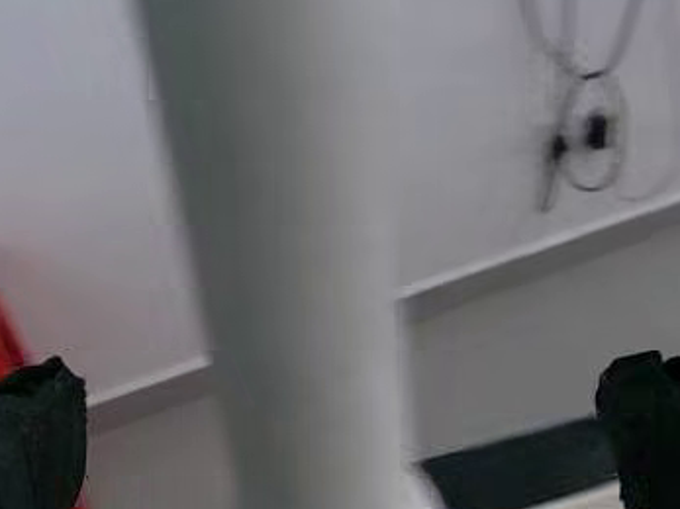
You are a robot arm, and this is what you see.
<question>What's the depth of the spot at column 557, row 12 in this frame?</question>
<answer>133.1 centimetres</answer>
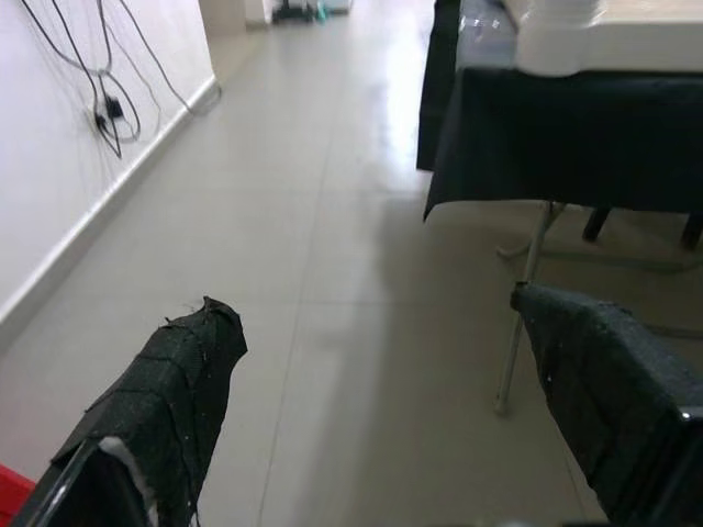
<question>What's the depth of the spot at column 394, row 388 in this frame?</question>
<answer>92.0 centimetres</answer>
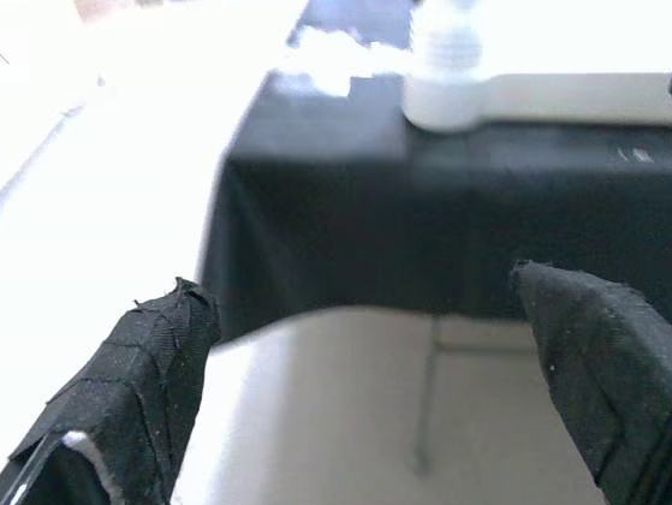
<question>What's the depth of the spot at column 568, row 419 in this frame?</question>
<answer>8.3 centimetres</answer>
